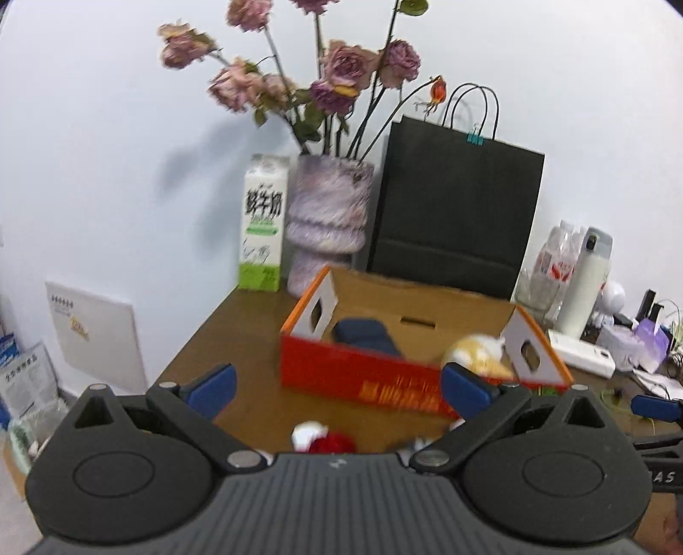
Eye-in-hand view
The distance from the camera to the black paper bag @ (453, 213) comes out to 49 centimeters.
The distance from the camera to the dark blue case @ (364, 336) comes out to 40 centimeters.
The distance from the camera to the yellow-and-white plush toy @ (476, 350) comes out to 34 centimeters.
The distance from the camera to the open red-and-orange cardboard box @ (364, 380) comes out to 31 centimeters.
The distance from the camera to the milk carton @ (263, 224) comes out to 52 centimeters.
